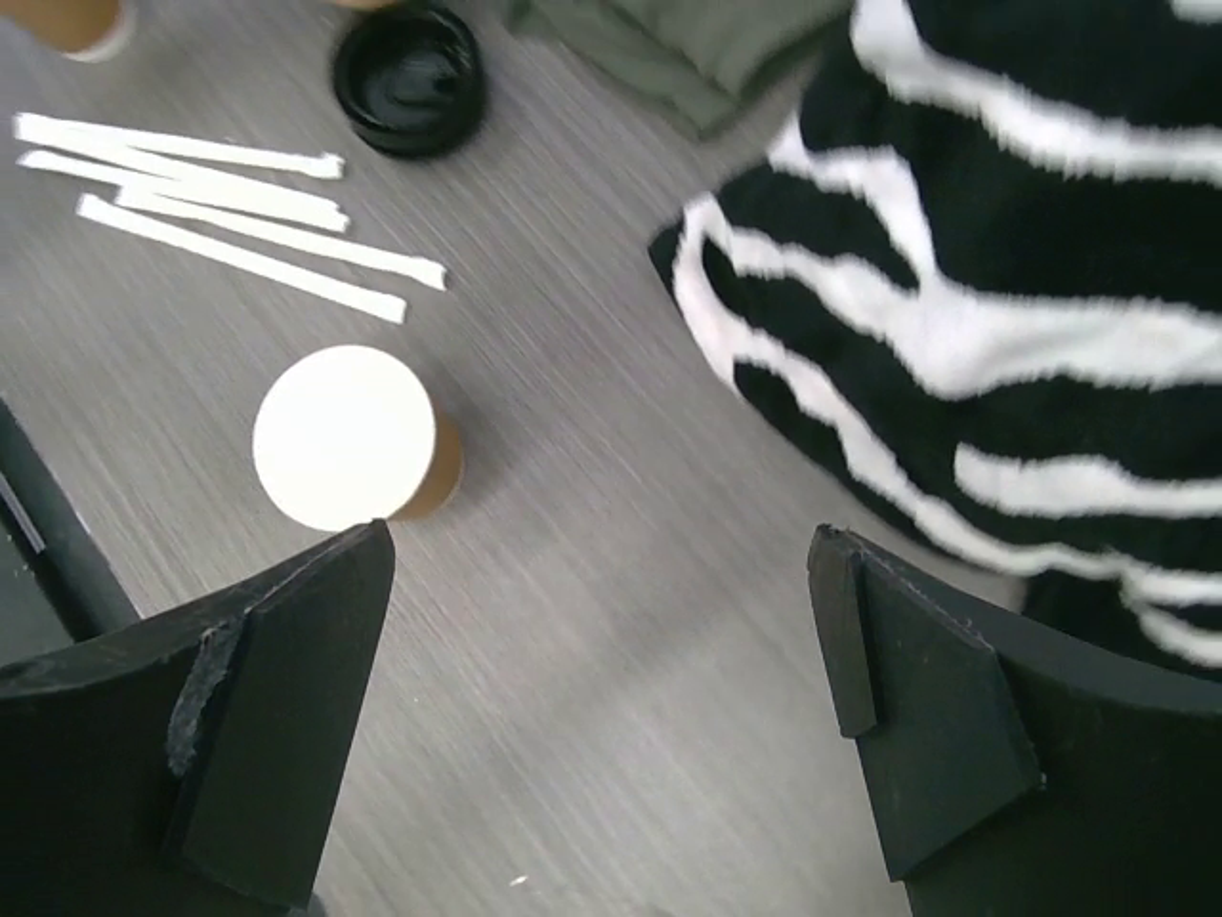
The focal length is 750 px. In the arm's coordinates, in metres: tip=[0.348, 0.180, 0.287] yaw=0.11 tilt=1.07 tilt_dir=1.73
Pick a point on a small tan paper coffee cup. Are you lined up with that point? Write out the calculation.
Small tan paper coffee cup: pixel (346, 436)
Going straight down, the gripper lands at: (650, 586)
Gap right in the image ~ -0.139 m
Gap up in the image ~ 0.067 m
Image right, in the arm's axes = (cos(yaw), sin(yaw)) = (cos(0.11), sin(0.11)) = (0.994, 0.110)
Image up, in the arm's axes = (-sin(yaw), cos(yaw)) = (-0.110, 0.994)
Move = gap right * image right + gap up * image up = -0.139 * (0.994, 0.110) + 0.067 * (-0.110, 0.994) = (-0.146, 0.051) m
Target = tip + move = (0.348, 0.180) + (-0.146, 0.051) = (0.202, 0.231) m
Length of the move = sqrt((-0.146)**2 + 0.051**2) = 0.155 m
Lined up (within 0.02 m)? 0.155 >= 0.02, so no
